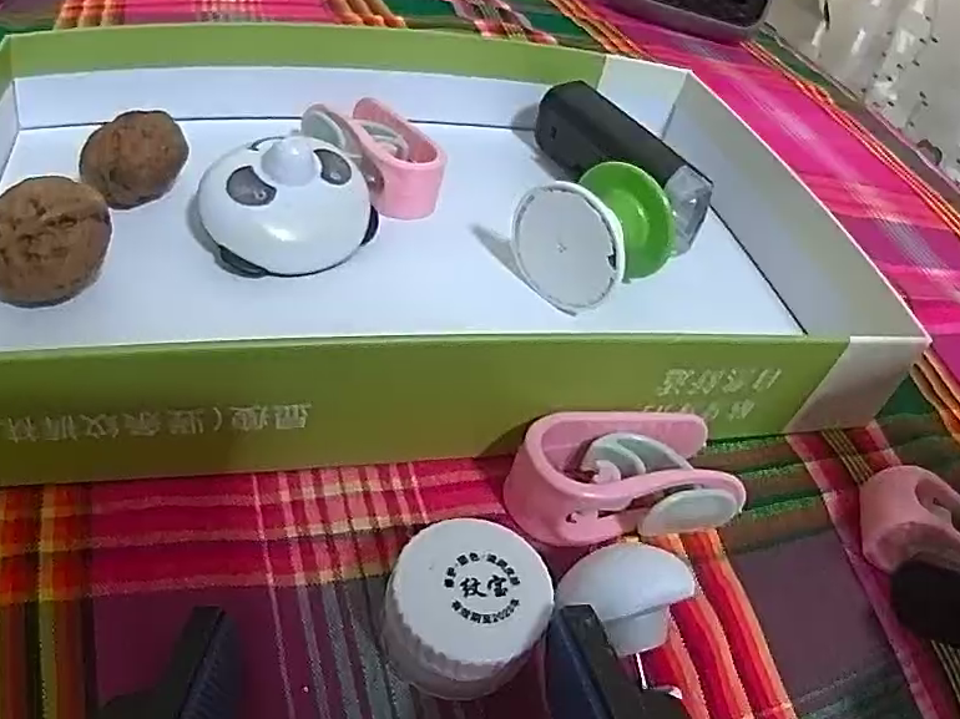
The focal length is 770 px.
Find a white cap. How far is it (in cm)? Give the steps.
Pixel: (468, 602)
Edges: (446, 699), (487, 520)
Size in the image = √((487 − 446)² + (699 − 520)²) = 184 px
Real size ≈ 3.1 cm
Depth = focal length × real size / size in the image = 770 × 3.1 / 184 = 13.0 cm
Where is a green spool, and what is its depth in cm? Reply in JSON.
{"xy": [589, 226], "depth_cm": 17.6}
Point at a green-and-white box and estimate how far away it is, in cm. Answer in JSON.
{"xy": [193, 421], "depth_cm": 13.1}
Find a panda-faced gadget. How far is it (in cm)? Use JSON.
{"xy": [283, 203], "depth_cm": 17.9}
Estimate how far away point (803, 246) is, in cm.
20.7
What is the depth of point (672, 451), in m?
0.152
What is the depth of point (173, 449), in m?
0.136
